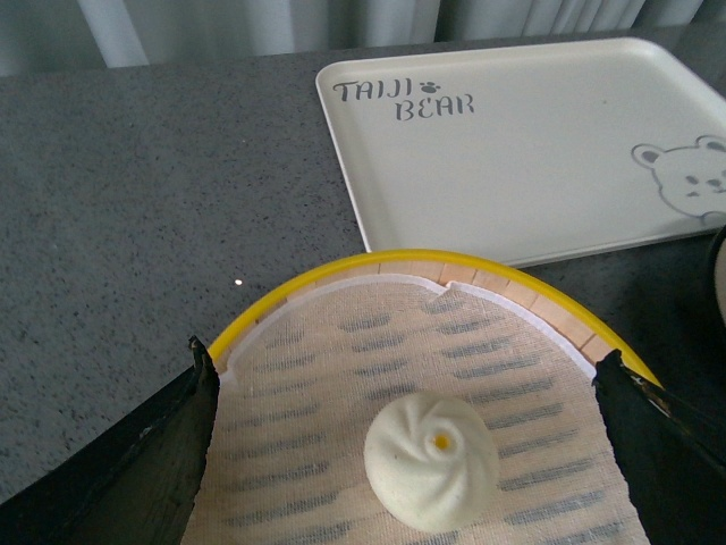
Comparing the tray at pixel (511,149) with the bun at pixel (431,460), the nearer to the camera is the bun.
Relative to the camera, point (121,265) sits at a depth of 30.3 cm.
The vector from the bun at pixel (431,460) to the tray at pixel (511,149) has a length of 30.4 cm.
